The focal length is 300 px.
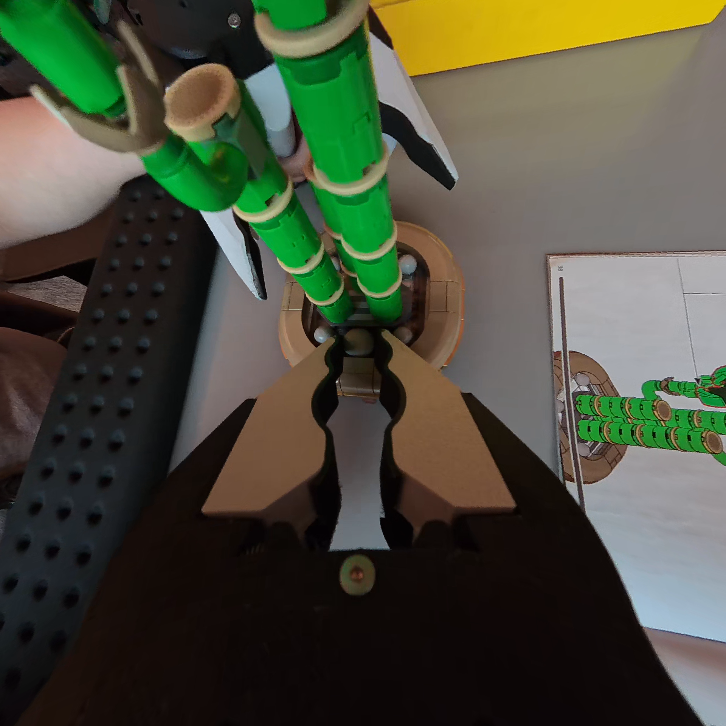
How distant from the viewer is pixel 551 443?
169 millimetres

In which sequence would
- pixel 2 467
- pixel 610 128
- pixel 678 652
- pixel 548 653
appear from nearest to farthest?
pixel 548 653 < pixel 678 652 < pixel 610 128 < pixel 2 467

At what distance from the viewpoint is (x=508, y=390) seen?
18.0 cm

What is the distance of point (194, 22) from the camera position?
0.449 feet

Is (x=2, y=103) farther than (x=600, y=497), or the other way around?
(x=2, y=103)

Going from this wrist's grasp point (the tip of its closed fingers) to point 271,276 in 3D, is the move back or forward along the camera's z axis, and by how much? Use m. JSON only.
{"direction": "forward", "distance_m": 0.080}

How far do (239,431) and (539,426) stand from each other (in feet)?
0.530

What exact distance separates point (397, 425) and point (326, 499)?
2.6 cm

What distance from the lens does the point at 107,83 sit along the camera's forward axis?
39 mm

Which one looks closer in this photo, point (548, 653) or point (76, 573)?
point (548, 653)

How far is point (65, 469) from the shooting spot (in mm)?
198

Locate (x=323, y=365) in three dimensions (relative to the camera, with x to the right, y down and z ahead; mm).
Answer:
(-14, 1, 110)

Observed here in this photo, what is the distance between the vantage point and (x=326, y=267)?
110 millimetres

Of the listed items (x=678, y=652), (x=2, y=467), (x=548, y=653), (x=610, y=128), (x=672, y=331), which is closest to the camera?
(x=548, y=653)

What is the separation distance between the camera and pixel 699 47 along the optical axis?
215 millimetres

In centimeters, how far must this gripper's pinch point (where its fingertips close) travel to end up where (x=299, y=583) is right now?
11.5

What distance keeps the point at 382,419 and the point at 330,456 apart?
0.382 feet

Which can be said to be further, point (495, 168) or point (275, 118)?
point (495, 168)

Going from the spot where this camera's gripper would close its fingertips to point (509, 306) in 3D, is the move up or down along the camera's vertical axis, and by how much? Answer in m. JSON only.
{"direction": "up", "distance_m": 0.023}

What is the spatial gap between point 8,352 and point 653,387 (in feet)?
1.717

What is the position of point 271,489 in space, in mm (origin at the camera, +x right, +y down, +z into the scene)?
(-20, 28, 68)

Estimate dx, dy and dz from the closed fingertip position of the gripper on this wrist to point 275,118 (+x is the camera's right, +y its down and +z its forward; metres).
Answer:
(-0.048, -0.125, 0.019)

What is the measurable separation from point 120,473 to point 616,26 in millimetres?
458

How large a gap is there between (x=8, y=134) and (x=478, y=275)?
37.6cm

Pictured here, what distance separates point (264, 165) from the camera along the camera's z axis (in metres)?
0.069

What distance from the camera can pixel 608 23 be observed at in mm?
218

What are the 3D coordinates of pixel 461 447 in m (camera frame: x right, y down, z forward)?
(0.025, 0.022, 0.078)
